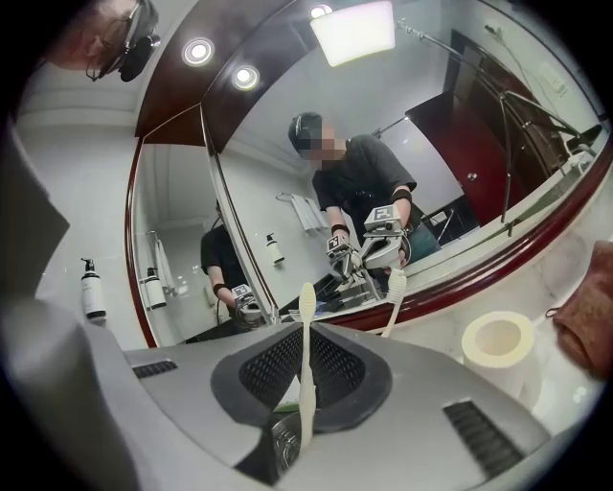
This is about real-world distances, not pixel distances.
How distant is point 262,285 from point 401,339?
621mm

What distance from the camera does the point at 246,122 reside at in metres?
0.841

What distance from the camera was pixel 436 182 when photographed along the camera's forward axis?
1477 mm

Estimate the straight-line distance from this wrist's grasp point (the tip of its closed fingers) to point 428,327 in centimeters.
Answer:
17.0

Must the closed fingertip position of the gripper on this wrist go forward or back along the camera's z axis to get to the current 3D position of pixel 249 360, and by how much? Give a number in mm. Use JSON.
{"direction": "back", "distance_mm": 54}

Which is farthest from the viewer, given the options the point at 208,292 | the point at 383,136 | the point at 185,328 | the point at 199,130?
the point at 383,136

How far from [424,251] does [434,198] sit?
1643 mm

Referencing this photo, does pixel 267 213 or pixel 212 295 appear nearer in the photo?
pixel 267 213

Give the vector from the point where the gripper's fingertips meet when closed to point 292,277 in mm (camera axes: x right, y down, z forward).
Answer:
(-86, 122, 752)

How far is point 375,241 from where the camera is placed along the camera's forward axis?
0.328m

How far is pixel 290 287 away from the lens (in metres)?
0.811

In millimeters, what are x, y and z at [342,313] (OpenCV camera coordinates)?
(53, 100, 210)

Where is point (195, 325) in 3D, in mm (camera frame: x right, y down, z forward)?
(-1117, 765, 1124)

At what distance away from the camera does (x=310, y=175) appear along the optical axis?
1745 millimetres

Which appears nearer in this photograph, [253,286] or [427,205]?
[253,286]

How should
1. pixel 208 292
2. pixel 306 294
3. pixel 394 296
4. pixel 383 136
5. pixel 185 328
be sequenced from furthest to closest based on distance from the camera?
pixel 383 136, pixel 208 292, pixel 185 328, pixel 394 296, pixel 306 294

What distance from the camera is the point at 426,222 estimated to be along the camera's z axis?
1.729 m

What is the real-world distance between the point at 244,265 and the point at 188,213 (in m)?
1.720

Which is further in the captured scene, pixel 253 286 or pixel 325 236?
pixel 325 236

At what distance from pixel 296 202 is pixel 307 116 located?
0.770 metres

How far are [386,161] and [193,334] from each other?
6.541ft

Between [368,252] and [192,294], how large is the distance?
66.38 inches

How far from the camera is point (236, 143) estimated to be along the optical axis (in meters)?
0.968

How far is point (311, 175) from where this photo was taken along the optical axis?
1736 millimetres

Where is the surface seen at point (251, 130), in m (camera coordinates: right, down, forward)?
(-0.459, -0.956, 0.936)

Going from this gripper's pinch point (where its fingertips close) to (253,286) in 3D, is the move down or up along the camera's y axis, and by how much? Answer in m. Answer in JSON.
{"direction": "down", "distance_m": 0.033}

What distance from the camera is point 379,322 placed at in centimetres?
17.1
